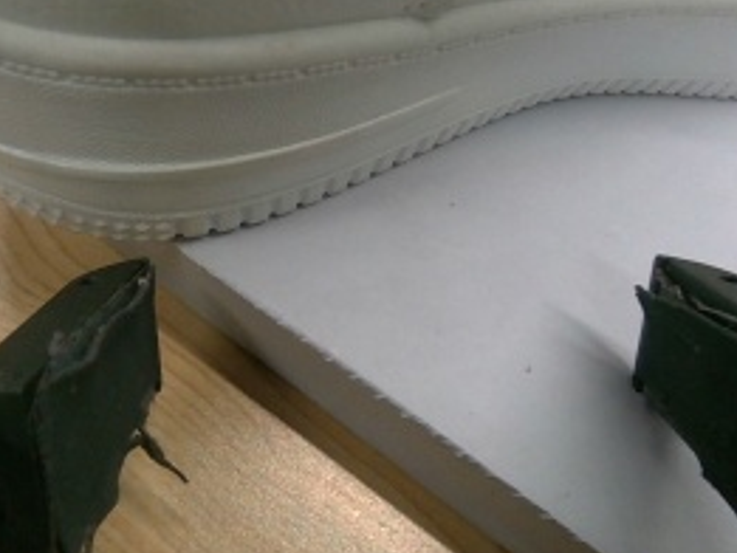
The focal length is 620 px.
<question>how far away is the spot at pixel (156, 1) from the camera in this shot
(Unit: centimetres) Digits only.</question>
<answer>6.9</answer>
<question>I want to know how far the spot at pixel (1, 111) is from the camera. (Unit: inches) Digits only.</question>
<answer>3.1</answer>
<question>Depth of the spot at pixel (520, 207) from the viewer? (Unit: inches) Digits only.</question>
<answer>4.8</answer>
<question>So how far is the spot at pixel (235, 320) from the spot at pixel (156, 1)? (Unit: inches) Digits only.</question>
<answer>2.2</answer>
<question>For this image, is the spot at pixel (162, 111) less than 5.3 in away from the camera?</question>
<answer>Yes.</answer>
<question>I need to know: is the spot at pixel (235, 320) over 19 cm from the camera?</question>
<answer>No.</answer>
